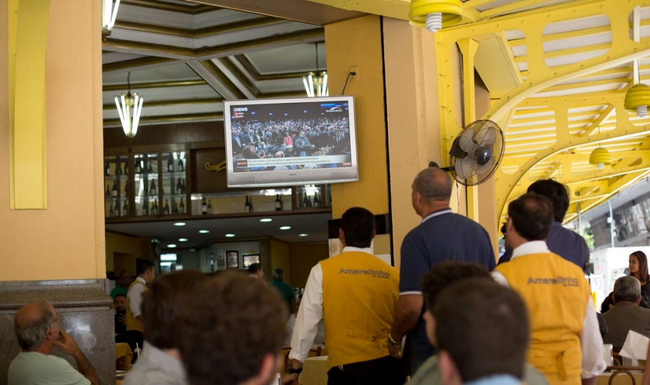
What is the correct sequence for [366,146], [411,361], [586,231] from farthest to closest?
1. [586,231]
2. [366,146]
3. [411,361]

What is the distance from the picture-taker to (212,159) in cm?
1227

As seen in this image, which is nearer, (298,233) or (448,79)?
(448,79)

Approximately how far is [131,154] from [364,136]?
773cm

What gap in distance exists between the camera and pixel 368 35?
5523 mm

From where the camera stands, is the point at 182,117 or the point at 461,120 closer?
the point at 461,120

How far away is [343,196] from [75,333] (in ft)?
7.63

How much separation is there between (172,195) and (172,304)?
1043cm

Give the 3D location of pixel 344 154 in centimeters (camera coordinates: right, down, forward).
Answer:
(14, -27, 524)

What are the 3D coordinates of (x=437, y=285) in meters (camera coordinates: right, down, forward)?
(0.32, 0.26, 2.09)

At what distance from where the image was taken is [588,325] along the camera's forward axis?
9.09 ft

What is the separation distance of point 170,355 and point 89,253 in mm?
1983

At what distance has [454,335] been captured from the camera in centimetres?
126

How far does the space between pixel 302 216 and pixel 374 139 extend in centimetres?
686

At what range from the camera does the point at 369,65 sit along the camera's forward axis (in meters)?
5.49

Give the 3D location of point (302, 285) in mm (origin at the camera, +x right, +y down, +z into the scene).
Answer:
(-510, 2096, 16938)

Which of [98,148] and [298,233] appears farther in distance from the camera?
[298,233]

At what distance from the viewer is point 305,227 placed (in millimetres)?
13836

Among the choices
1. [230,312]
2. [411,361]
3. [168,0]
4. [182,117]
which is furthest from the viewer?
[182,117]

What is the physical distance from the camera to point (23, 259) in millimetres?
3699

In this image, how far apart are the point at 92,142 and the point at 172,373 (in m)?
2.22

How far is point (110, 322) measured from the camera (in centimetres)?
373

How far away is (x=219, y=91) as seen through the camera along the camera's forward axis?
10492mm
